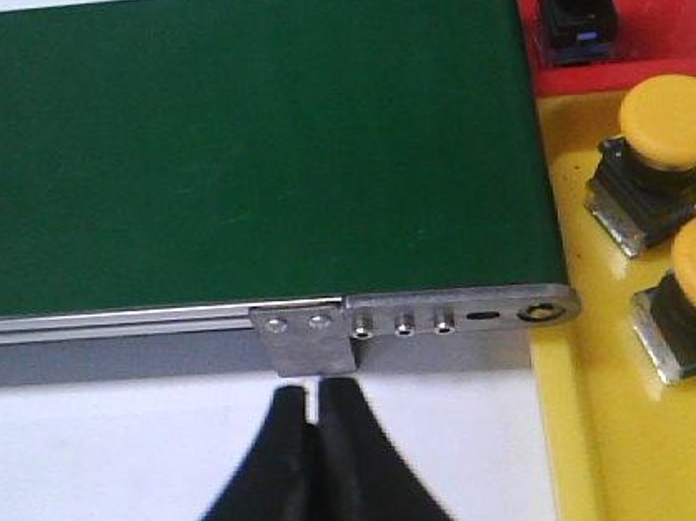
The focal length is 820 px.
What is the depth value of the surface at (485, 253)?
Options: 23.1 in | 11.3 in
11.3 in
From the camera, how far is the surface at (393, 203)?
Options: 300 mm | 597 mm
300 mm
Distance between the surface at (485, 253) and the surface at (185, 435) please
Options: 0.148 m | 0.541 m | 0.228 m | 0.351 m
0.148 m
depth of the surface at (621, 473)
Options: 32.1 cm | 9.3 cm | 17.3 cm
32.1 cm
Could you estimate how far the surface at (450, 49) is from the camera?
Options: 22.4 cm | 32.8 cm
32.8 cm
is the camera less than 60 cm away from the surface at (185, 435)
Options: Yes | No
Yes
